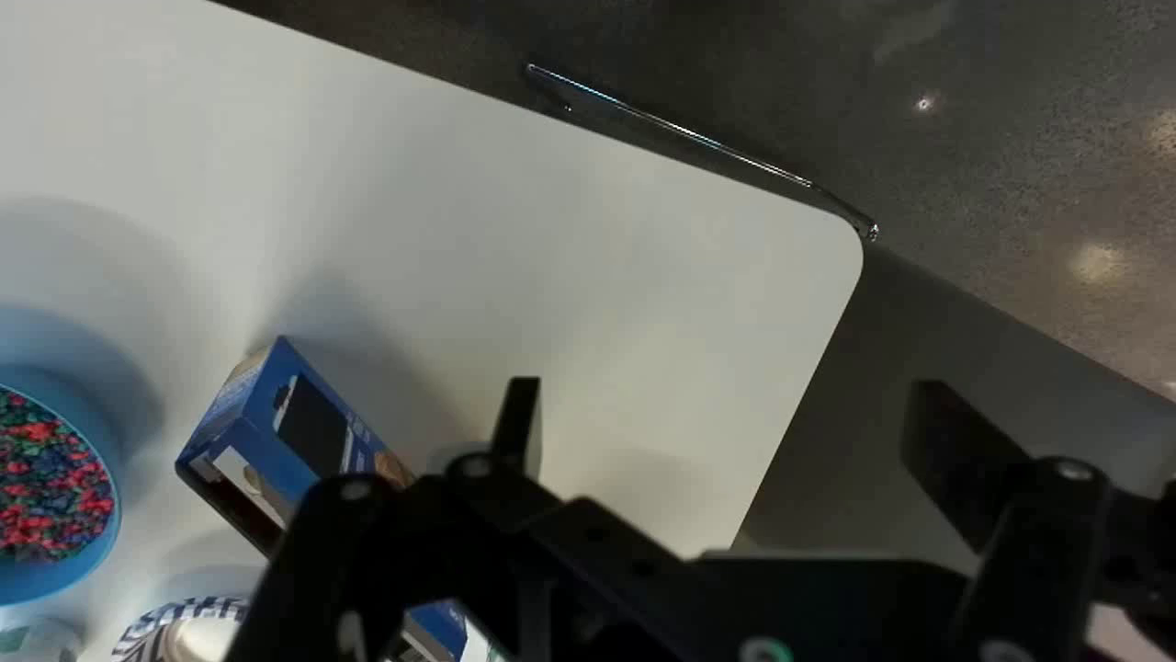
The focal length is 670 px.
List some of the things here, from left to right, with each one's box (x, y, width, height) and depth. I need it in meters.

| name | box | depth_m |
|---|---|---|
| blue bowl | [0, 367, 122, 239] | 0.458 |
| blue cardboard box | [175, 337, 291, 325] | 0.370 |

